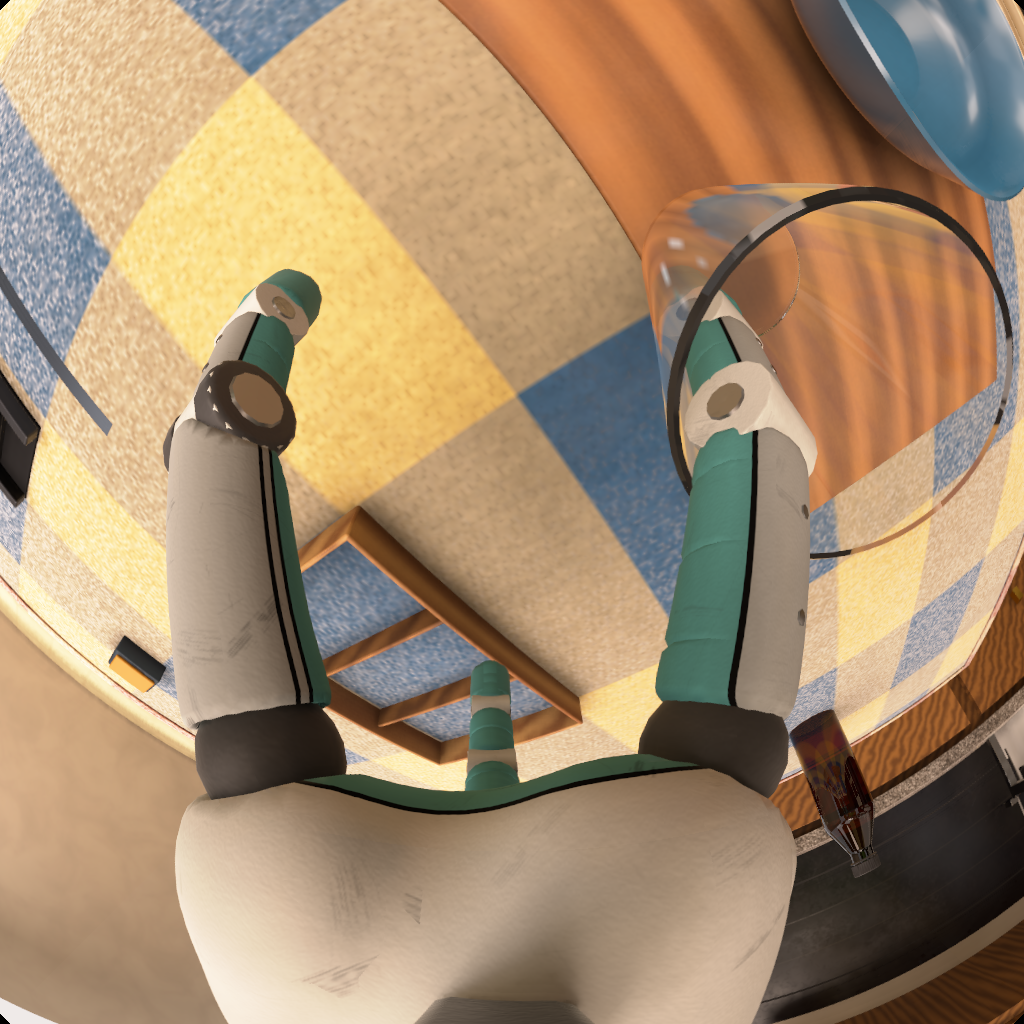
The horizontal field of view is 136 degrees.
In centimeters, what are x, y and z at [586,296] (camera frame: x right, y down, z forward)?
(2.8, -8.0, 14.6)

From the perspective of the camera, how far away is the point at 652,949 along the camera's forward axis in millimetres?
19

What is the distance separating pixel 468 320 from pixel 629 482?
0.334 ft

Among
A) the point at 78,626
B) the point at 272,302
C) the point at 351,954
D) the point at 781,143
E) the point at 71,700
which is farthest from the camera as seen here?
the point at 71,700

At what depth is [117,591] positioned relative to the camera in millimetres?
230

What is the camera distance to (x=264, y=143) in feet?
0.328

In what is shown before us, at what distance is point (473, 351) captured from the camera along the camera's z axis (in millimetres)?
158

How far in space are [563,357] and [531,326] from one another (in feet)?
0.058

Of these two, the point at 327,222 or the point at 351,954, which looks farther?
the point at 327,222

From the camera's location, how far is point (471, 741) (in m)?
0.151

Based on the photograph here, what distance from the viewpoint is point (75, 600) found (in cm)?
23.8

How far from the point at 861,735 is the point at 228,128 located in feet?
3.285

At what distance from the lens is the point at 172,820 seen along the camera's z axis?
1.960 m

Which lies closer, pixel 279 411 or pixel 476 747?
pixel 279 411

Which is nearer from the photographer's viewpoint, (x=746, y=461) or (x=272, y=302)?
(x=746, y=461)

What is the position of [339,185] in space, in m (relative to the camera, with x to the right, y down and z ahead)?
(-0.062, -0.117, 0.116)

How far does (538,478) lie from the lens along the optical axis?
19.2cm

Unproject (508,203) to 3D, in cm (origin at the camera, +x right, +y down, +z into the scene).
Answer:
(-0.1, -10.8, 12.5)

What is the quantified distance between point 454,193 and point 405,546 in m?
0.160

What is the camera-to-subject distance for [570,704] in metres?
0.285

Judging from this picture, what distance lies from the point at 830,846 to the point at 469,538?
2448 mm

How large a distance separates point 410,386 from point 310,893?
16.5 centimetres

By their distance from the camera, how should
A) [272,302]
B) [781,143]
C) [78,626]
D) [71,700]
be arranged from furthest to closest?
[71,700] > [78,626] > [781,143] > [272,302]
